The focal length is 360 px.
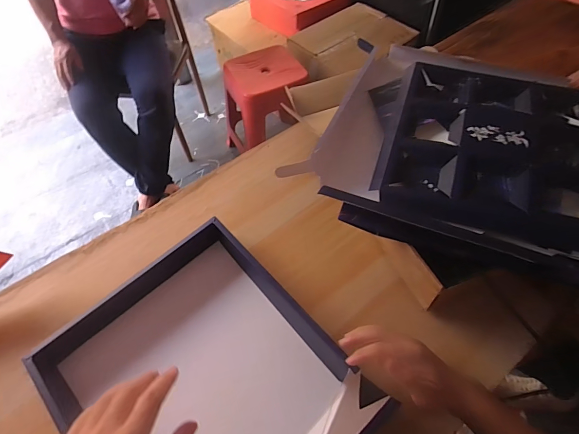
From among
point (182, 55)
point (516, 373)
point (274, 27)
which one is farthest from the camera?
point (274, 27)

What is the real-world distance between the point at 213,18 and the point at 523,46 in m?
1.73

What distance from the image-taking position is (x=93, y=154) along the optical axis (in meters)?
2.07

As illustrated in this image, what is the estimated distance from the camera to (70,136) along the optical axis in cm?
219.0

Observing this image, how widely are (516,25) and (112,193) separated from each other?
186.7 cm

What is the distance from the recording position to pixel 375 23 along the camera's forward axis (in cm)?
179.6

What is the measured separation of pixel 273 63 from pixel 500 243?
1323 mm

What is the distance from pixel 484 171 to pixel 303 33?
1569 mm

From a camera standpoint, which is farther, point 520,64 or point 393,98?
point 520,64

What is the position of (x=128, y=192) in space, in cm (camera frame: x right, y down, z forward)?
(-82.8, -12.6, 183.8)

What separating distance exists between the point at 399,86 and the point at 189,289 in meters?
0.55

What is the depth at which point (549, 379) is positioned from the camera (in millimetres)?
1163

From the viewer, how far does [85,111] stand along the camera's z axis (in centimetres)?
143.7

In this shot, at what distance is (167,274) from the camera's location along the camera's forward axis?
0.63 m

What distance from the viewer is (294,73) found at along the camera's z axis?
4.980 ft

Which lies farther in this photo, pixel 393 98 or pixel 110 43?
pixel 110 43

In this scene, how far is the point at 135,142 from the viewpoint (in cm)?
151.2

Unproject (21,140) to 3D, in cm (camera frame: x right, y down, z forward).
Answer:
(-165.5, -47.0, 221.5)

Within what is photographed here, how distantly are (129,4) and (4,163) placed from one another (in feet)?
4.70

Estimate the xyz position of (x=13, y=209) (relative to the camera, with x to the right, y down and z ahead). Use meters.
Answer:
(-1.449, -0.039, 1.880)

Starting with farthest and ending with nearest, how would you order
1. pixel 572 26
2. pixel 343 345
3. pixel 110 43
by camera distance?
1. pixel 110 43
2. pixel 572 26
3. pixel 343 345

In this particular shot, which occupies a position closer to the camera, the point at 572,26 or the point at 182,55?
the point at 572,26

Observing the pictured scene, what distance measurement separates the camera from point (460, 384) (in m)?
0.48
